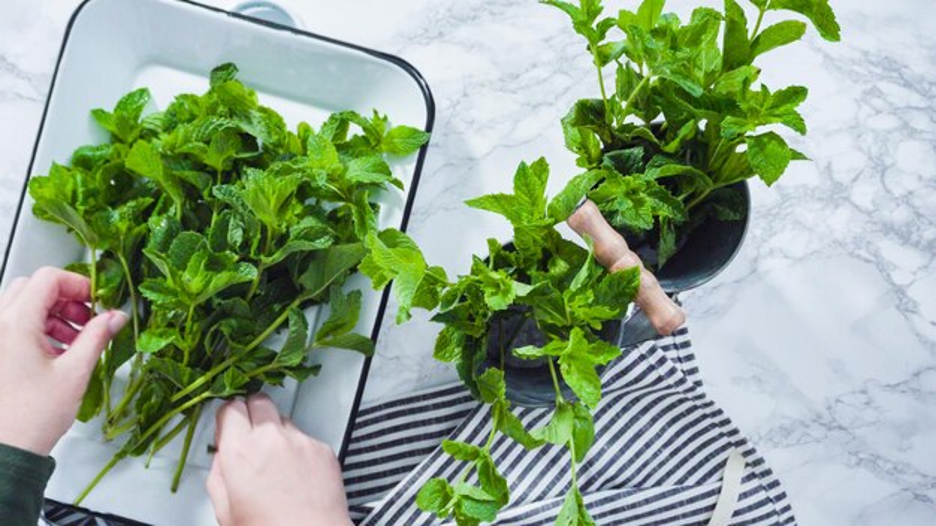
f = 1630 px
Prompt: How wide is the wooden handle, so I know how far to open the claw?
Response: about 19 mm

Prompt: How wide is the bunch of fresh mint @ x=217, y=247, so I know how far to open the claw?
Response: about 238 mm

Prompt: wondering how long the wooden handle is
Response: about 92 mm

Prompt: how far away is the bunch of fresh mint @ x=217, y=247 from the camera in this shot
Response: about 1054 mm

